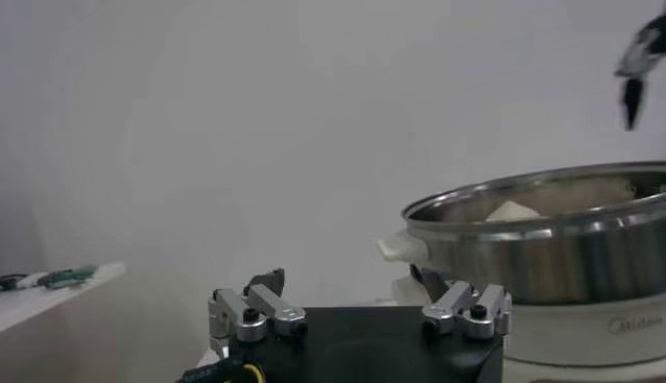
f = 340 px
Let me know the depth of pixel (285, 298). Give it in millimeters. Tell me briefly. 719 mm, roughly.
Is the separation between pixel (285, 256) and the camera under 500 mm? no
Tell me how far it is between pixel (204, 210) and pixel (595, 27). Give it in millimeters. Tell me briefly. My estimate is 868 mm.
